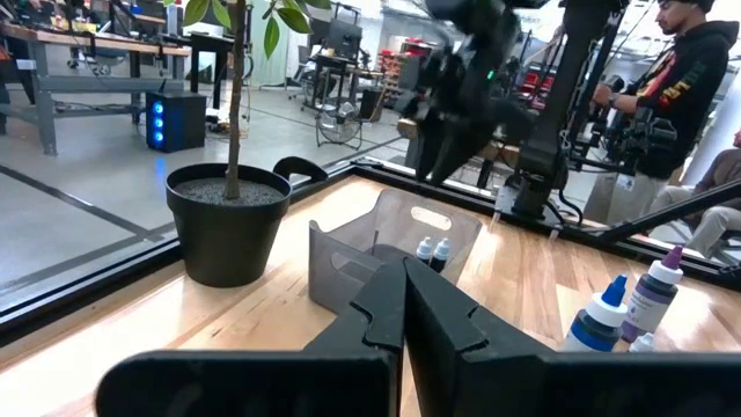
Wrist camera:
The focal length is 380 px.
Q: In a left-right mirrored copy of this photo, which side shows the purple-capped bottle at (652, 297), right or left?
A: left
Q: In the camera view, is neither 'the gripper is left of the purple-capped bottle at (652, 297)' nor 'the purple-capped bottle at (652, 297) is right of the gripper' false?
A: yes
